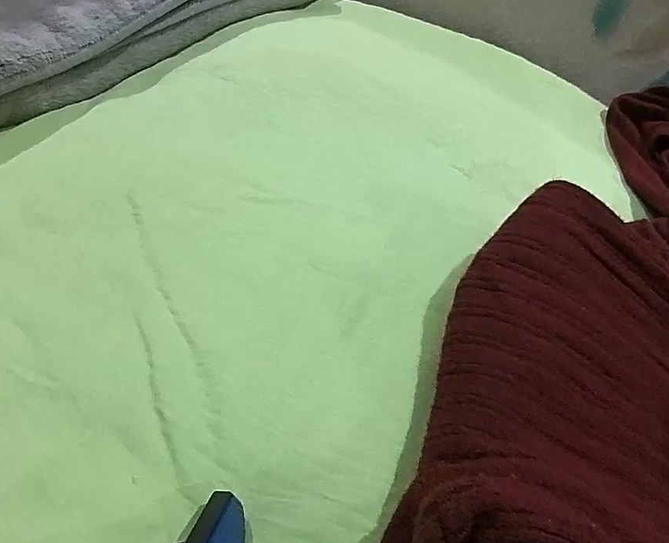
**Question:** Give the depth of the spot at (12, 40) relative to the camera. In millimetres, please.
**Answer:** The camera is 193 mm from the spot at (12, 40).

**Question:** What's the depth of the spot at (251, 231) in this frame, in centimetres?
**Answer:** 18.3 cm, roughly.

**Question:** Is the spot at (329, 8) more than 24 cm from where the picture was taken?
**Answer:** yes

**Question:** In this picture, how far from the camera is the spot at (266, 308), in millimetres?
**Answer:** 158 mm.

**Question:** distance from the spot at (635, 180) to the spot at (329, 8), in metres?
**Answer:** About 0.288 m.

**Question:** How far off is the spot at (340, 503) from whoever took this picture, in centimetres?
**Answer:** The camera is 11.4 cm from the spot at (340, 503).

